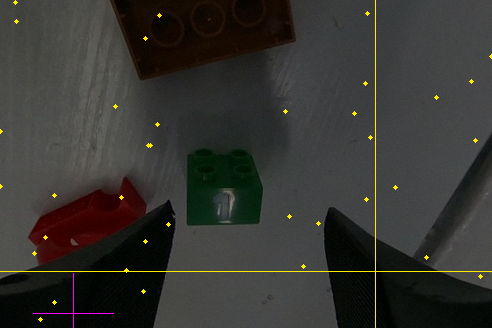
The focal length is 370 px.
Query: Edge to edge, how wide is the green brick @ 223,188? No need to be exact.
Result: 31 millimeters wide.
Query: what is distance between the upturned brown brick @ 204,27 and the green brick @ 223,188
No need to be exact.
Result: I get 64 millimeters.
